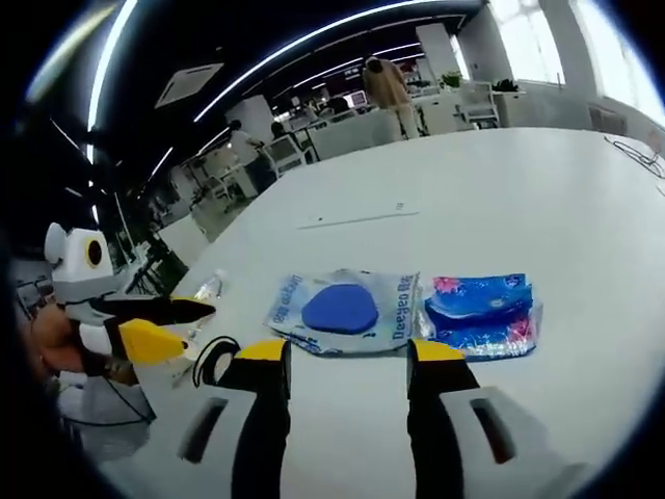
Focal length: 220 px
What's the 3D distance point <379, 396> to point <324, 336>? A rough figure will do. Approximately 11 cm.
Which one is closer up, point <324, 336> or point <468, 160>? Point <324, 336>.
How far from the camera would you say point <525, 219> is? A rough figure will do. Approximately 28 cm.
